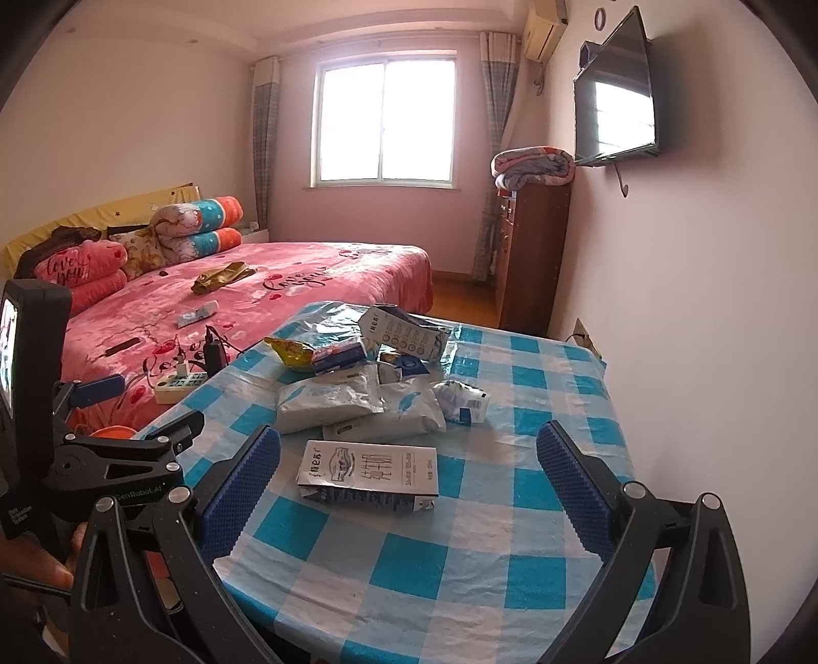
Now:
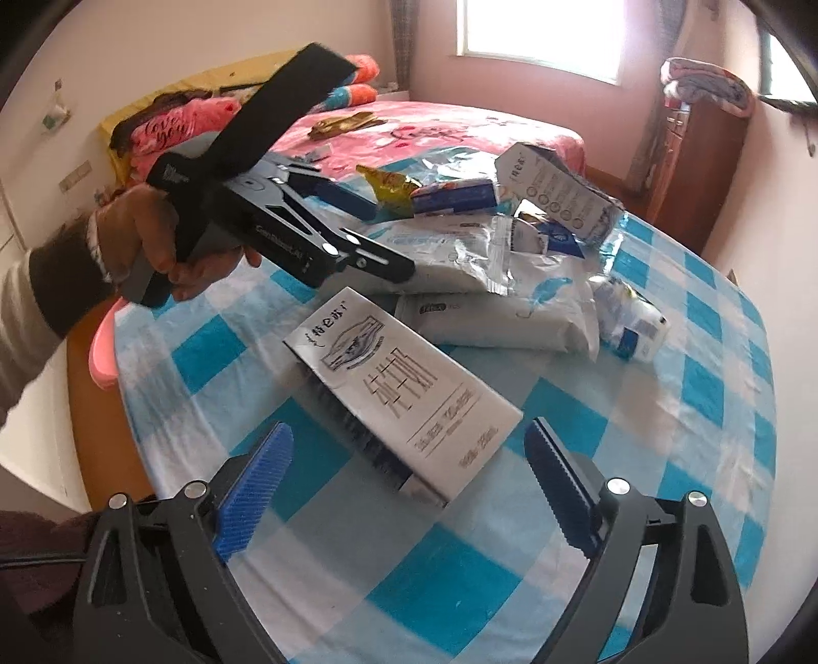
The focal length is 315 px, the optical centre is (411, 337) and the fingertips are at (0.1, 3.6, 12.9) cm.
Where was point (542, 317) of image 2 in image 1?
[406, 418]
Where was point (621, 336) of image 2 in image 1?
[459, 413]
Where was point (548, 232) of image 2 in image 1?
[402, 363]
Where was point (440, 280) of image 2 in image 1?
[345, 413]
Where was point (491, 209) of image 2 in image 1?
[363, 360]
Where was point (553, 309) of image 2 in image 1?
[412, 412]
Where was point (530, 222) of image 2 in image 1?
[389, 360]
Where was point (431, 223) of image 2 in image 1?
[329, 378]
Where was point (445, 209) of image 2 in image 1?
[334, 366]
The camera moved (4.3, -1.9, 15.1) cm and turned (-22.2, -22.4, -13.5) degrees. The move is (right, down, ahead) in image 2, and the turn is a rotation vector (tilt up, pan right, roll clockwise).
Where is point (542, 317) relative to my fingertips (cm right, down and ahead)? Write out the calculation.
In image 1: (406, 418)
Lens distortion: too large to triangulate
Depth by eye ≈ 18.8 cm
Right of the camera ≈ 8.3 cm
Down from the camera ≈ -1.3 cm
From the fingertips = (right, down, depth) − fingertips = (8.3, -1.3, 18.8) − (0.1, 3.6, 12.9) = (8.2, -4.9, 5.9) cm
Would closing now pinch that exact spot? no
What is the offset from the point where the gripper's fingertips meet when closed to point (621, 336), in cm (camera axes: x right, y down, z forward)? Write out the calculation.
In image 1: (459, 413)
Lens distortion: too large to triangulate
Depth by eye ≈ 19.2 cm
Right of the camera ≈ 15.3 cm
Down from the camera ≈ -0.1 cm
From the fingertips = (right, down, depth) − fingertips = (15.3, -0.1, 19.2) − (0.1, 3.6, 12.9) = (15.2, -3.7, 6.3) cm
Would closing now pinch that exact spot? no
